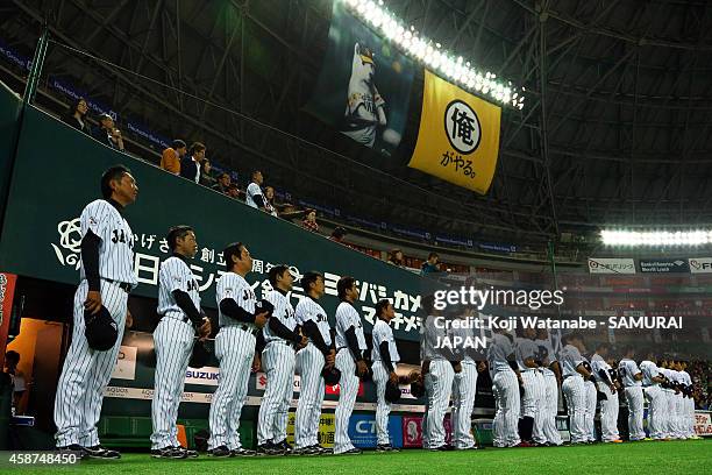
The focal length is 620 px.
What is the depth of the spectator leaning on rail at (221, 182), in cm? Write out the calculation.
Edge pixels: (228, 173), (218, 192)
Real size ≈ 29.1 cm
Apparent size = √((228 - 218)² + (192 - 173)²) = 21 px
Depth = focal length · real size / apparent size = 620 · 29.1 / 21 = 859.1 cm
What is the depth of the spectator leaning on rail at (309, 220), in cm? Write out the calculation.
Edge pixels: (311, 209), (311, 231)
Real size ≈ 35.3 cm
Apparent size = 231 - 209 = 22 px
Depth = focal length · real size / apparent size = 620 · 35.3 / 22 = 994.8 cm
